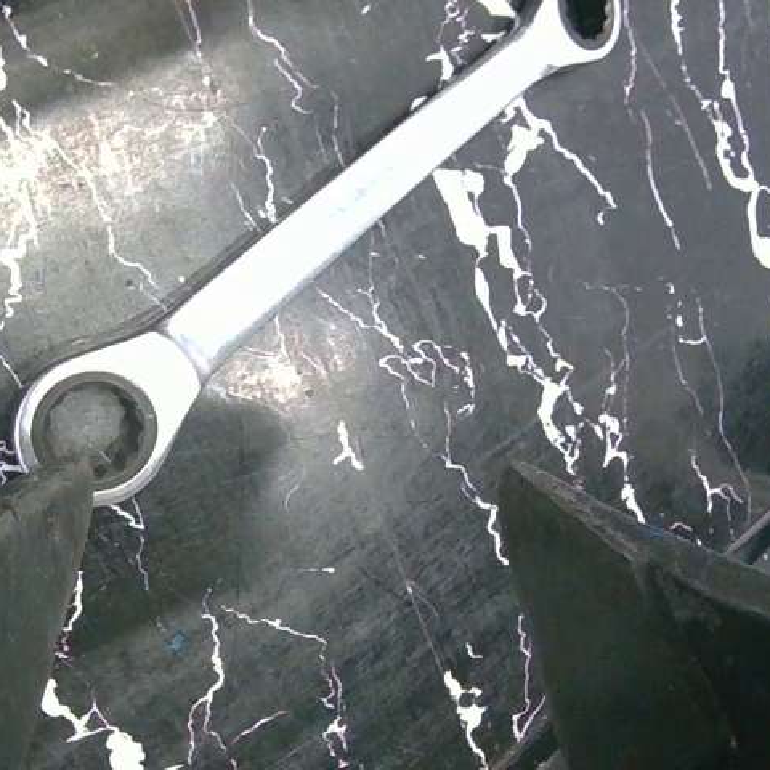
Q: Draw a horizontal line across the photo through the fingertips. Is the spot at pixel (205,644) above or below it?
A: In the photo, the spot at pixel (205,644) is below the fingertips.
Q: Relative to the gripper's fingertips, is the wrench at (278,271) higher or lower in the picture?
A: In the picture, the wrench at (278,271) appears higher than the gripper's fingertips.
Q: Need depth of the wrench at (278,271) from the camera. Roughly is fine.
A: Depth: 18 centimeters.
